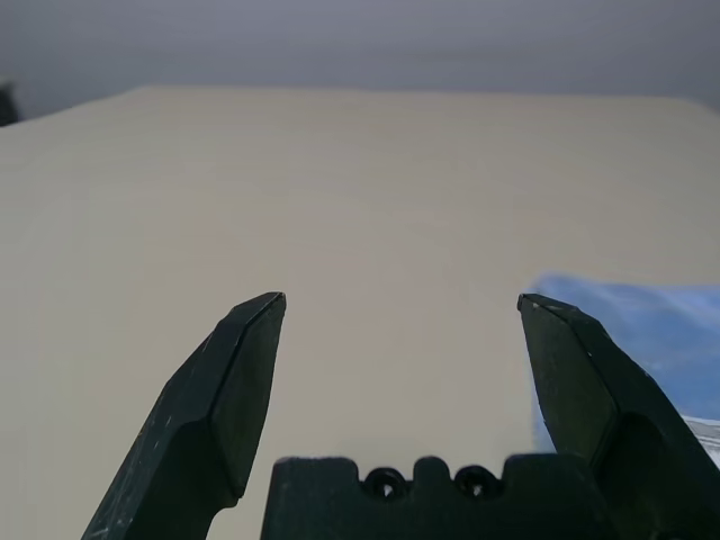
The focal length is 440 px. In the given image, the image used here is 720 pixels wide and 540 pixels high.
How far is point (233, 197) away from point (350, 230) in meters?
0.147

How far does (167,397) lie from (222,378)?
0.034 feet

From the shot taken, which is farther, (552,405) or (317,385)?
(317,385)

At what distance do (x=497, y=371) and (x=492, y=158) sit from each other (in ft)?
1.214

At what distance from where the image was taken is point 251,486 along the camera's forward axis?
184 mm

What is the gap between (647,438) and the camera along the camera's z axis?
0.075 meters

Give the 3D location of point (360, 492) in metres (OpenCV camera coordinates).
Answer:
(0.001, 0.032, 0.063)

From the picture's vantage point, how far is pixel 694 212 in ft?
1.337

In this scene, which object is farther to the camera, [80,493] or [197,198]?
[197,198]

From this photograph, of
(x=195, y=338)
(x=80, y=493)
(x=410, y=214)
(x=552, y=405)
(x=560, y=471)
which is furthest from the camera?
(x=410, y=214)

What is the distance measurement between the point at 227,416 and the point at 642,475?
75 mm

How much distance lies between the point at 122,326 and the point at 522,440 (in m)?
0.244

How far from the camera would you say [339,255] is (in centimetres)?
35.4

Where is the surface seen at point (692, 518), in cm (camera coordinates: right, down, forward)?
(5.1, 3.8, 6.7)

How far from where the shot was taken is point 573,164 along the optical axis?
51.6 centimetres

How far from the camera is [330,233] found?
38.8 cm

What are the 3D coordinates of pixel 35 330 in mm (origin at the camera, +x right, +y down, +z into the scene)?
(-205, 38, 281)

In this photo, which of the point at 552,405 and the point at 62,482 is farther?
the point at 62,482

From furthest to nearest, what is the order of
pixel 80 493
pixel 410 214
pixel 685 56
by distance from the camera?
pixel 685 56
pixel 410 214
pixel 80 493

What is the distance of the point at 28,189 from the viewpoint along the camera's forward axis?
49.9cm

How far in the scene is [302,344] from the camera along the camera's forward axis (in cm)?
26.4

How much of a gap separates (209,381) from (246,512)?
0.392 feet

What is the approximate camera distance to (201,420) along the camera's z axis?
78mm
